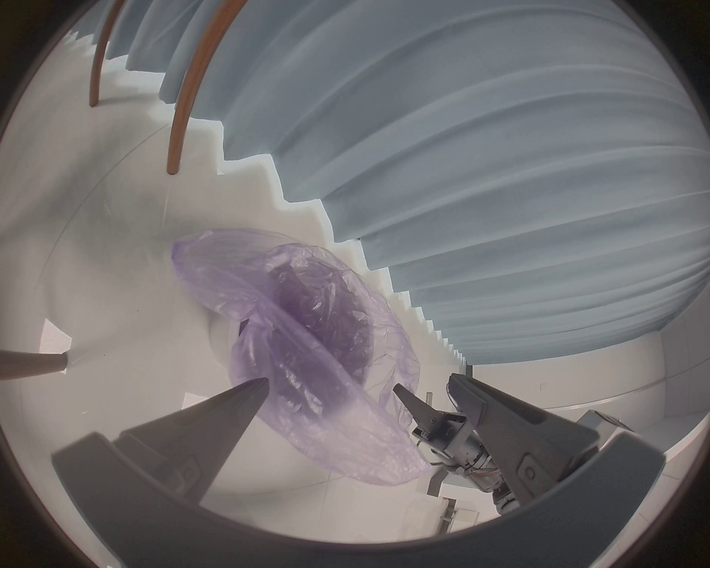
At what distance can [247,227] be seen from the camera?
1.370ft

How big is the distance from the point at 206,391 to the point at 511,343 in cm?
183.9

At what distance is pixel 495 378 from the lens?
186.9 centimetres

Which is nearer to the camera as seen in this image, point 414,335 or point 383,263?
point 383,263

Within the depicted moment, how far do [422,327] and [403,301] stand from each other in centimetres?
27.6

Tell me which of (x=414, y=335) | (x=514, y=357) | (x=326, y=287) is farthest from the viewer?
(x=514, y=357)

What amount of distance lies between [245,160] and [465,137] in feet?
1.75

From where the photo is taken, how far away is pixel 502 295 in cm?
71.1

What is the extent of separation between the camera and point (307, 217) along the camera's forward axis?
1.888ft

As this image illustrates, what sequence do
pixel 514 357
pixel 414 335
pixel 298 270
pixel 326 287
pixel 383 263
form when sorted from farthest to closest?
pixel 514 357 > pixel 414 335 > pixel 383 263 > pixel 326 287 > pixel 298 270

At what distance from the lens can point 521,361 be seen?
1709 millimetres

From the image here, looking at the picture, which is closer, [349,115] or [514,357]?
[349,115]

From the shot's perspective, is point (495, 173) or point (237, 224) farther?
point (237, 224)

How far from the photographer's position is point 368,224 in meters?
0.52

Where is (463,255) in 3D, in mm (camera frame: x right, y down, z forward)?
(390, -105, 629)

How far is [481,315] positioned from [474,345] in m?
0.67

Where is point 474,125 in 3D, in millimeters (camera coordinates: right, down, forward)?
(256, -341, 291)

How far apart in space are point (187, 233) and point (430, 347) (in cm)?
134.2

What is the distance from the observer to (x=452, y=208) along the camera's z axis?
483 mm

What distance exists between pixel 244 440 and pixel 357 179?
2.259 ft

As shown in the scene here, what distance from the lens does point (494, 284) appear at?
701mm

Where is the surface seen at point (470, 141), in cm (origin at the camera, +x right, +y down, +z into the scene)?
(24.7, -30.7, 31.0)

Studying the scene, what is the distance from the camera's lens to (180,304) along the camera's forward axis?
28.1 centimetres
